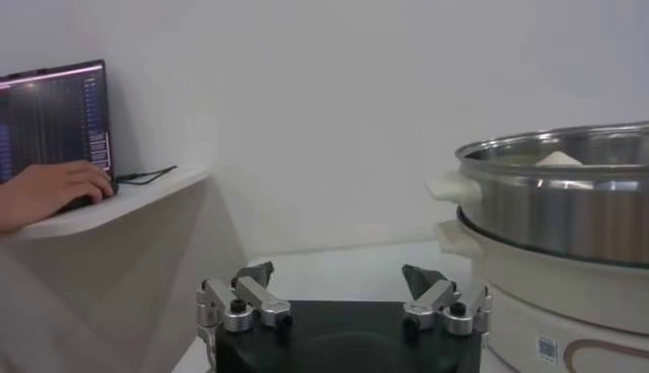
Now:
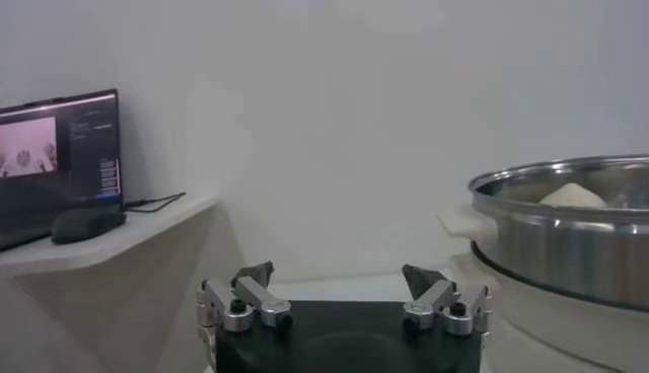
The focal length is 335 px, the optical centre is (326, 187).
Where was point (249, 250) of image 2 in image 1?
[241, 223]
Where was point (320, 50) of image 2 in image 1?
[312, 19]
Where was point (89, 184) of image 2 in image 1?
[79, 157]
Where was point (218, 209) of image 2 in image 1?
[209, 182]
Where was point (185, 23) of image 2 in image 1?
out of view
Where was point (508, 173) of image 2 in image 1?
[496, 143]
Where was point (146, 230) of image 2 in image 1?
[137, 200]
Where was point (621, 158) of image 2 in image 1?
[605, 127]
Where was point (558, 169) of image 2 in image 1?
[545, 139]
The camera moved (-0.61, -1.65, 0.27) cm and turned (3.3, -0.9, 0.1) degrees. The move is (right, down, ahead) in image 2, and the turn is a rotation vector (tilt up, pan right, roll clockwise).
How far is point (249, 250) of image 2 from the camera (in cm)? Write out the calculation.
In image 1: (241, 223)
Lens distortion: small
Without the rotation = (241, 223) rotated by (-3.3, 0.9, -0.1) degrees = (246, 243)
Disparity in y = 243 - 250 = -7 px, too small to triangulate
Depth ≈ 73.8 cm
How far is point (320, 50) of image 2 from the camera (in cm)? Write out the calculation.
In image 1: (312, 19)
Lens distortion: small
Without the rotation = (312, 19) rotated by (-3.3, 0.9, -0.1) degrees = (317, 43)
Disparity in y = 43 - 50 = -7 px, too small to triangulate
Depth ≈ 66.5 cm
